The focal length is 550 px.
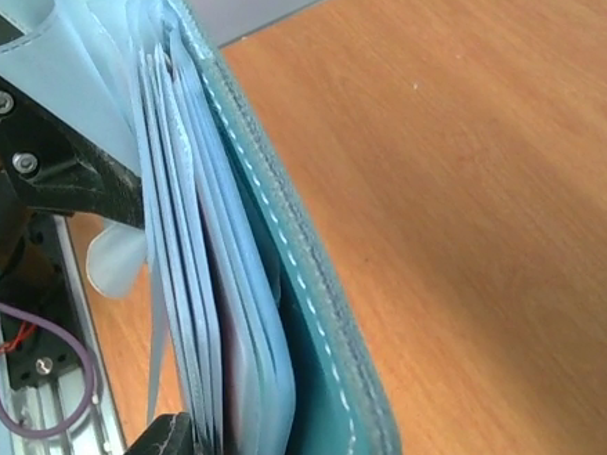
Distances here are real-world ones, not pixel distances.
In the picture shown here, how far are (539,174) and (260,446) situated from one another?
47.5cm

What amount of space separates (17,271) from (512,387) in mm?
401

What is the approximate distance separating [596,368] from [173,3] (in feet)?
1.329

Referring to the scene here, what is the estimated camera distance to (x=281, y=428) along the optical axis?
0.258 ft

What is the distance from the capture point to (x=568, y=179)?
0.491 meters

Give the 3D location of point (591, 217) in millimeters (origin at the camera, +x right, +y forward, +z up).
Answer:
(235, 467, 7)

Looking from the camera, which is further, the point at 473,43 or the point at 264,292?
the point at 473,43

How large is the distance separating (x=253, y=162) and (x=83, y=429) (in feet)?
1.366

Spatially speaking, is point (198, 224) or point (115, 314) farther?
point (115, 314)

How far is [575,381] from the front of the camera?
0.393 meters

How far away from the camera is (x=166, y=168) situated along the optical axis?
86 mm

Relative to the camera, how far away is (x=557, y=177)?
494 millimetres

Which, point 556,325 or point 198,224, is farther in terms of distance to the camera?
point 556,325

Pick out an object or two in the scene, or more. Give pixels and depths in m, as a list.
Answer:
- card holder (273, 268): 0.082 m

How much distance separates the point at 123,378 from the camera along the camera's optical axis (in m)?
0.442

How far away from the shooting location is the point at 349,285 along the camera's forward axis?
0.463 metres

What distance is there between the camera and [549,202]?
0.481m

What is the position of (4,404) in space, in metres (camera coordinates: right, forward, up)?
(-0.257, 0.440, -0.153)
